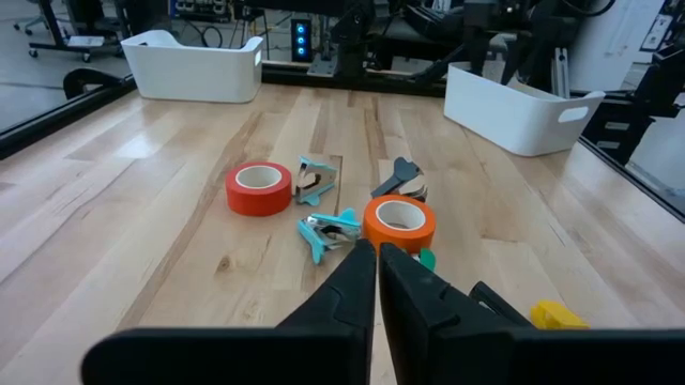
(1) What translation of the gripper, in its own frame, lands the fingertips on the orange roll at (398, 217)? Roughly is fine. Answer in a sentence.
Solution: The TCP reaches the orange roll at (398, 217) after a tool-frame translation of 0.03 meters to the right, 0.05 meters down and 0.15 meters forward.
